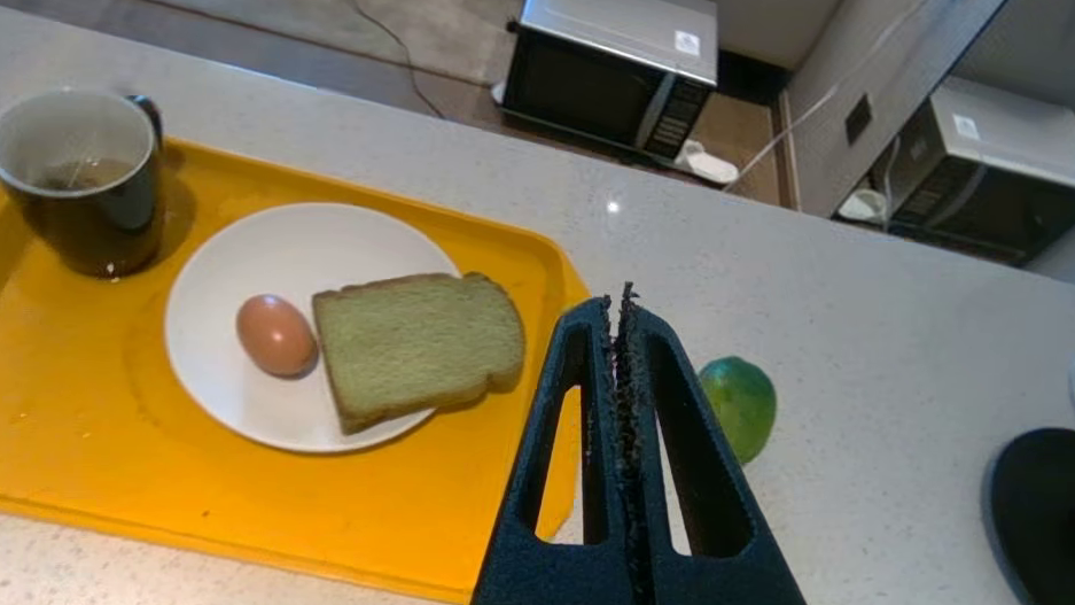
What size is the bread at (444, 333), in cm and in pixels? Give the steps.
Actual span ≈ 13.2 cm
Endpoints: (325, 365), (517, 314)
Span in the image = √((517 − 325)² + (365 − 314)²) = 199 px
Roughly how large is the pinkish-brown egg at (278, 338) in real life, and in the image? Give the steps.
Actual span ≈ 5.7 cm
Endpoints: (243, 303), (308, 368)
Span in the image = √((308 − 243)² + (368 − 303)²) = 92 px
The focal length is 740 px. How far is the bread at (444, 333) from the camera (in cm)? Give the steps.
Depth = focal length × actual span ÷ span in the image = 740 × 13.2 ÷ 199 = 49.1 cm
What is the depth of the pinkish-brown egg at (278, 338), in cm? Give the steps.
Depth = focal length × actual span ÷ span in the image = 740 × 5.7 ÷ 92 = 45.8 cm
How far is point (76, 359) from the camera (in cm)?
46.4
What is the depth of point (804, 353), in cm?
61.6
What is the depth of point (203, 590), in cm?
41.5
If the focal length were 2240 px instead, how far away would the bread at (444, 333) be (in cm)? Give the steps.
Depth = focal length × actual span ÷ span in the image = 2240 × 13.2 ÷ 199 = 148.6 cm
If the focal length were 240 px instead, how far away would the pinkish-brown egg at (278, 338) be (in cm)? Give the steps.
Depth = focal length × actual span ÷ span in the image = 240 × 5.7 ÷ 92 = 14.9 cm
